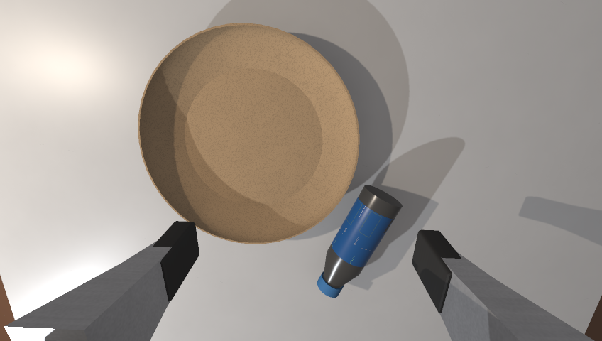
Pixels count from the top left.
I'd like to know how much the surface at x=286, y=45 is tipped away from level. 42 degrees
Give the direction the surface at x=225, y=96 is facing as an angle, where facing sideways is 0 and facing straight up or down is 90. 90 degrees
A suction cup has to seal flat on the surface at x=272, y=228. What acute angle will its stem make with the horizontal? 53 degrees
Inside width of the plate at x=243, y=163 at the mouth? 225 mm
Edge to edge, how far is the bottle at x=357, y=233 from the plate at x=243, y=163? 19 mm
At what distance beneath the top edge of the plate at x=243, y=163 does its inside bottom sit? 27 mm
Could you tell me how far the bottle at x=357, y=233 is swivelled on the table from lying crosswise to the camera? 65 degrees
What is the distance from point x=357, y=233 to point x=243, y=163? 150 mm
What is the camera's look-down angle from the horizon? 74 degrees
